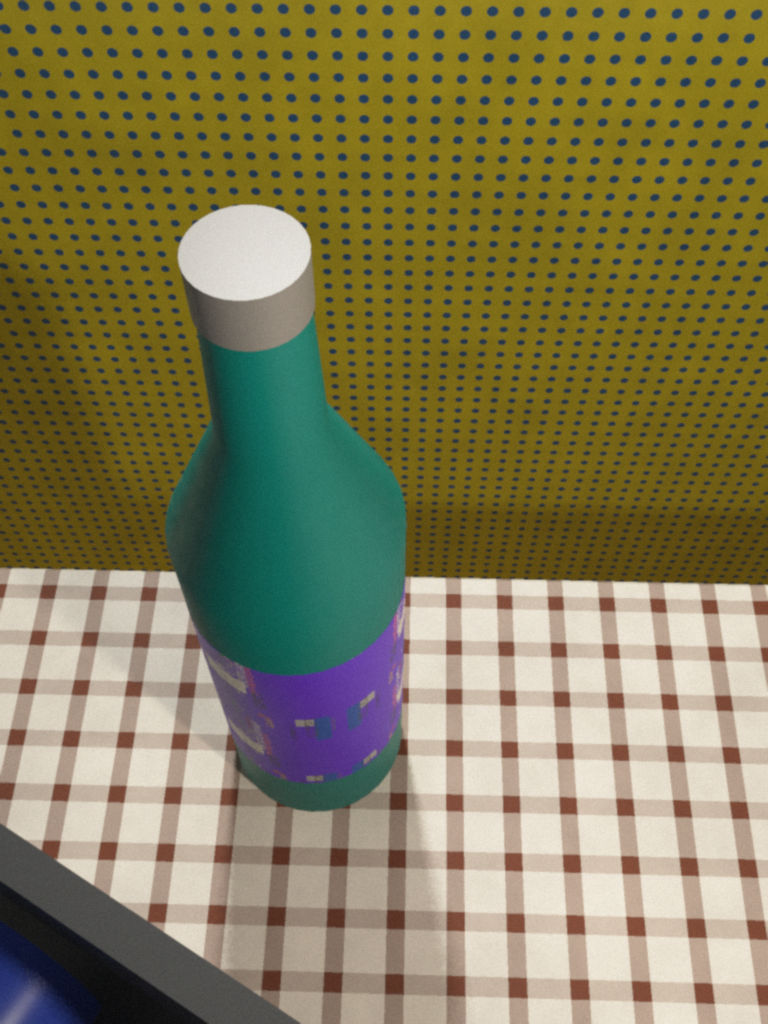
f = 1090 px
> Distance of the bottle at (x=286, y=528) relative to the spot at (x=361, y=655)? Tell me briefly.
Roughly 2.9 in.
> distance from the spot at (x=263, y=107) to the spot at (x=299, y=691)? Tell me briefly.
Straight line: 16.5 in.
> does the spot at (x=85, y=913) sit closer to the lens than the spot at (x=361, y=655) does
True or false?
True.
